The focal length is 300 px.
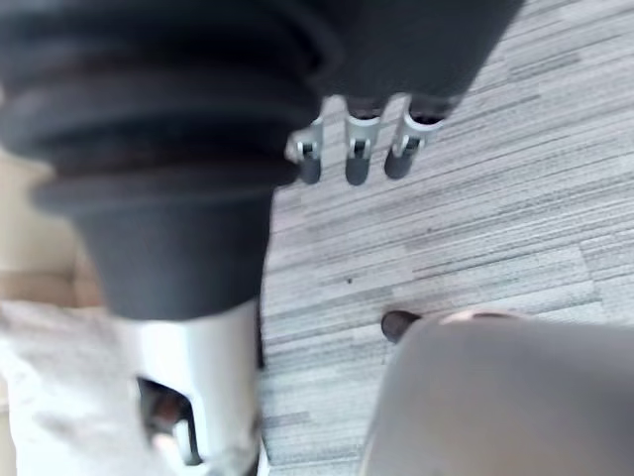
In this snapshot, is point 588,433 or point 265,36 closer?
point 265,36

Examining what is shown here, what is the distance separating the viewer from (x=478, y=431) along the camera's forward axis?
11.9cm

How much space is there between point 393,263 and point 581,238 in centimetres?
29.9

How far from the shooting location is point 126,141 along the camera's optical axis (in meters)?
0.052

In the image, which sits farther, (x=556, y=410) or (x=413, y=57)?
(x=556, y=410)

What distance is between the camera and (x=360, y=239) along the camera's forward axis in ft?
1.968

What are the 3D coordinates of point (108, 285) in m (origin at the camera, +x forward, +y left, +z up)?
(0.065, 0.044, -0.008)

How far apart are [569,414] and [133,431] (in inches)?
18.43

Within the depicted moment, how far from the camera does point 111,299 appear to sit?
0.219 ft

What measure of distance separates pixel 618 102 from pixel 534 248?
0.294 metres

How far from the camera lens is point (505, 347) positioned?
0.332ft

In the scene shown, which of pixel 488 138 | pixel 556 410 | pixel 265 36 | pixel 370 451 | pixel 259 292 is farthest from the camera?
pixel 488 138

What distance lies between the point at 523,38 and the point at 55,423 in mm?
975

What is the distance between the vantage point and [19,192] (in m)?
0.463

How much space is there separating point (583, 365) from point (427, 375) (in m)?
0.078

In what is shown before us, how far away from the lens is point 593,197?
483mm

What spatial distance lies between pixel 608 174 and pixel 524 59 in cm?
26.6

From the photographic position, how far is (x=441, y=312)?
1.726ft

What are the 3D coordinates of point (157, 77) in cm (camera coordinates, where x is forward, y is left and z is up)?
(4.7, 2.4, 2.7)

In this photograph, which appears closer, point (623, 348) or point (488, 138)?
point (623, 348)

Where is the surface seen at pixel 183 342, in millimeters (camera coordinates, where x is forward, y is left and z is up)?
(68, 28, -21)

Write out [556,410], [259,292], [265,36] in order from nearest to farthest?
[265,36], [259,292], [556,410]

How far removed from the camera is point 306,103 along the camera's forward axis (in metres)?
0.067
